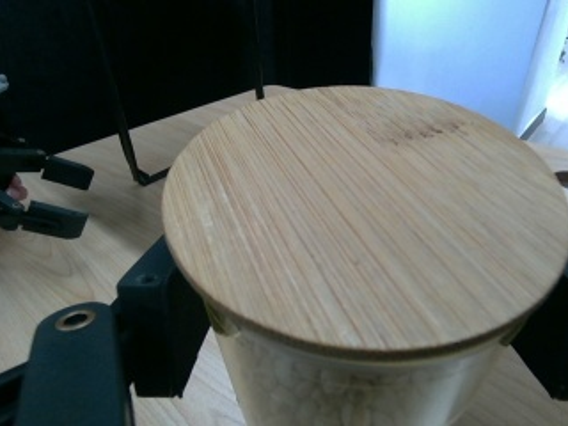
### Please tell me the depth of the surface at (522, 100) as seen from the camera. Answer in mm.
1589 mm, roughly.

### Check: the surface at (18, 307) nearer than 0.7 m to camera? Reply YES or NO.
YES

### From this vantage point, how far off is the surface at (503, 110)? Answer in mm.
1641 mm from the camera.

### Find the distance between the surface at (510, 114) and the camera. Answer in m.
Maybe 1.63 m.

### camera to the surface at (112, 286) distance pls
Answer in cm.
31 cm.

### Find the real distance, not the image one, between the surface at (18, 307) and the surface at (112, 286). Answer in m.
0.06 m

